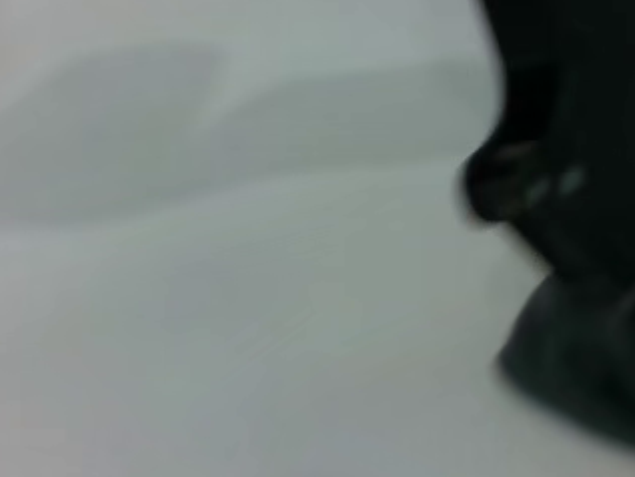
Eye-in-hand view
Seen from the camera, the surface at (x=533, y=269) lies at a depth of 16 in.
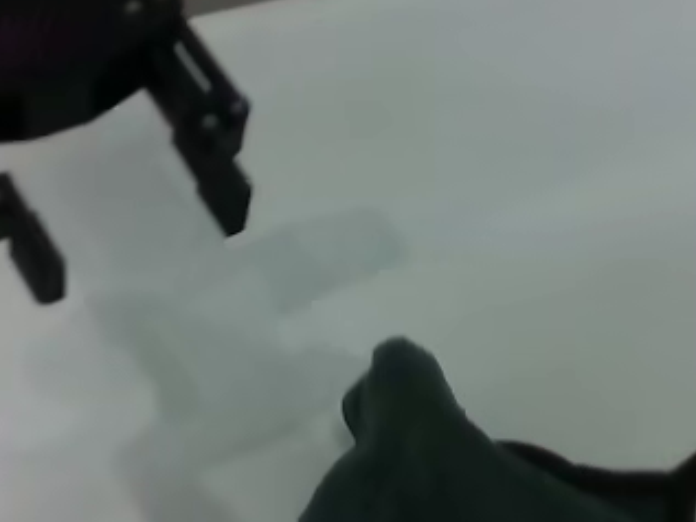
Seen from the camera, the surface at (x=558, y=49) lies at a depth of 26 in.
